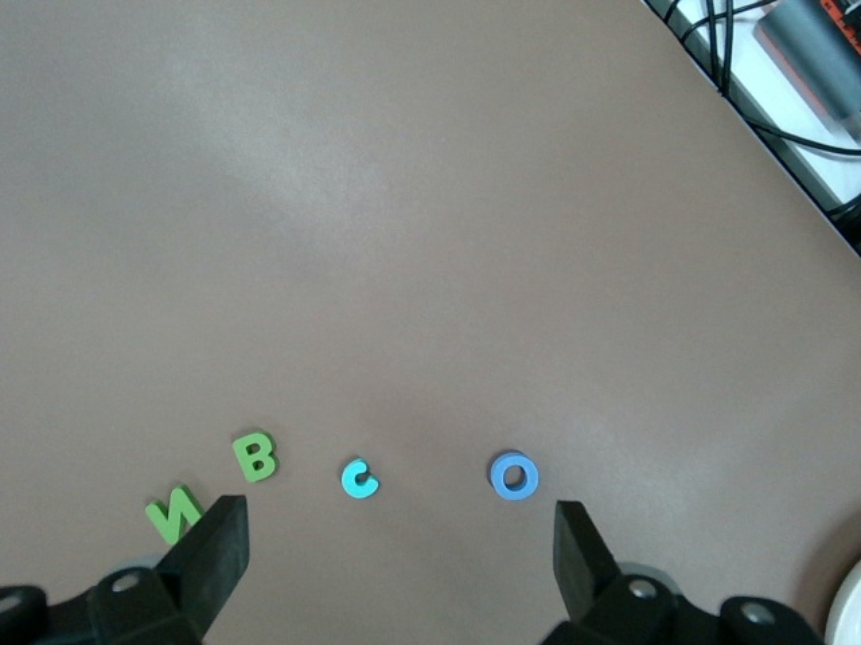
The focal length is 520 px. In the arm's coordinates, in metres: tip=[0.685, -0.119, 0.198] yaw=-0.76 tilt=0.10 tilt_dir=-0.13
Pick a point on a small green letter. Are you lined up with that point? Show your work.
Small green letter: pixel (256, 449)
Going straight down, the gripper lands at: (398, 409)
Error right in the picture ≈ -0.098 m
Error up in the picture ≈ -0.025 m
Picture right, in the arm's axes = (cos(yaw), sin(yaw)) = (cos(-0.76), sin(-0.76)) = (0.725, -0.689)
Picture up, in the arm's axes = (-sin(yaw), cos(yaw)) = (0.689, 0.725)
Move = error right × picture right + error up × picture up = -0.098 × (0.725, -0.689) + (-0.025) × (0.689, 0.725) = (-0.088, 0.049) m
New position = tip + move = (0.685, -0.119) + (-0.088, 0.049) = (0.597, -0.070) m
Length of the move = √((-0.088)² + 0.049²) = 0.101 m
Lined up (within 0.02 m)? 0.101 ≥ 0.02, so no
